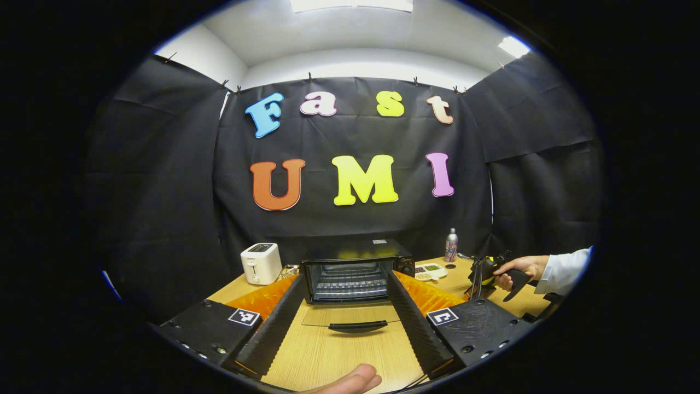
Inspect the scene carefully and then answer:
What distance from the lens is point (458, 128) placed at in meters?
0.887

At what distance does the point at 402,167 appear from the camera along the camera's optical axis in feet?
2.909

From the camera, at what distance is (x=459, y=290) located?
40.9 centimetres

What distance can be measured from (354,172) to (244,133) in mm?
680

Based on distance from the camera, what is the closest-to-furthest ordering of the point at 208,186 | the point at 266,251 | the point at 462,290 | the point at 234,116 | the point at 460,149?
the point at 462,290, the point at 266,251, the point at 208,186, the point at 234,116, the point at 460,149

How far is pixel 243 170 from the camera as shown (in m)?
0.797

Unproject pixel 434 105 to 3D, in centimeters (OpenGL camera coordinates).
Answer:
(58.6, 73.1, -91.8)

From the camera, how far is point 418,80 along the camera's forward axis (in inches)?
37.25

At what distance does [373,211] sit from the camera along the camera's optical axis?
844 mm

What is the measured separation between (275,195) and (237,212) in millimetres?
241

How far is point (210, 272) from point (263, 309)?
0.896m

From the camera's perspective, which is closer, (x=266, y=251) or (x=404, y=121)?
(x=266, y=251)

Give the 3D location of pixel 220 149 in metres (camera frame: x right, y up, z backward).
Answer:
(-0.712, 0.326, -0.741)

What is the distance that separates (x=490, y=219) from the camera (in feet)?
2.708

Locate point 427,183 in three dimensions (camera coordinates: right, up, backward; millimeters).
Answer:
(423, 104, -864)

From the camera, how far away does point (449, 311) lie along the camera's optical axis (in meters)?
0.062

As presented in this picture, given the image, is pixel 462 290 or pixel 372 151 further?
pixel 372 151

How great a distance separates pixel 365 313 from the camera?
0.389 metres

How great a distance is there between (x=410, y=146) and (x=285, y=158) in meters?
0.683

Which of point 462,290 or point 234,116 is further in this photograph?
point 234,116

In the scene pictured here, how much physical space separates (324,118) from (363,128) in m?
0.227

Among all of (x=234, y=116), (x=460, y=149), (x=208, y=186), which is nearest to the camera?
(x=208, y=186)

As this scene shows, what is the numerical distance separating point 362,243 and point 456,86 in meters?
1.567
